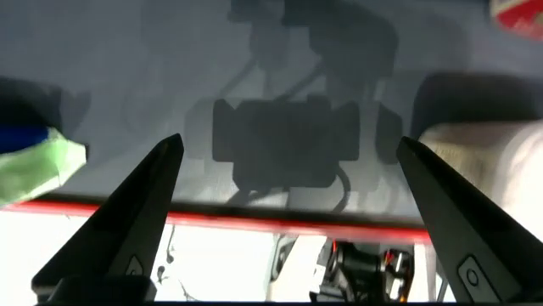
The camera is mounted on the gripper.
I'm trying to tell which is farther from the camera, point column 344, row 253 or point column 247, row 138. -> Point column 344, row 253
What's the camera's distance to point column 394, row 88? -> 0.171 meters
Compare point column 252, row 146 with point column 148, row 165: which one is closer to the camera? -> Point column 148, row 165
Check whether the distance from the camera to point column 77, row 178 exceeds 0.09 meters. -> Yes
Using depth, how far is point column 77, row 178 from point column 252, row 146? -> 0.119 meters
